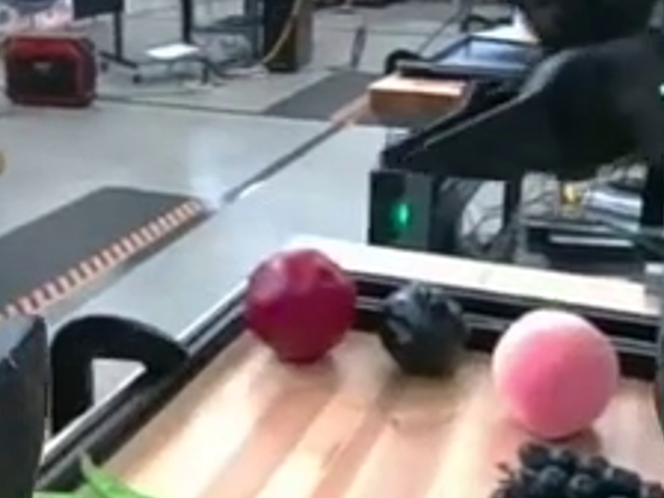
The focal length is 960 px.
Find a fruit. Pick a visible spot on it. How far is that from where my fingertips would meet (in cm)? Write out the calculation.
Where the fingertips would meet: pixel (376, 368), depth ≈ 11.0 cm
Fruit: pixel (422, 321), depth ≈ 67.8 cm
Ahead = object depth - fingertip depth = 67.8 - 11.0 = 56.8 cm
Right of the fingertips ≈ 8.5 cm
Down from the fingertips ≈ 6.6 cm
Straight-line distance = sqrt(ahead^2 + right^2 + down^2) = sqrt(56.8^2 + 8.5^2 + 6.6^2) = 57.8 cm
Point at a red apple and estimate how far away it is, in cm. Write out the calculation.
Pixel: (297, 312)
Edge pixels: (258, 266), (339, 339)
Span in pixels = sqrt((339 - 258)^2 + (339 - 266)^2) = 109 px
Actual span ≈ 7.9 cm
Distance from the camera = focal length * actual span / span in pixels = 960 * 7.9 / 109 = 69.6 cm
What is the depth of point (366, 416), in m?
0.625
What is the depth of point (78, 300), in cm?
290.2
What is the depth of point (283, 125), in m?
4.957
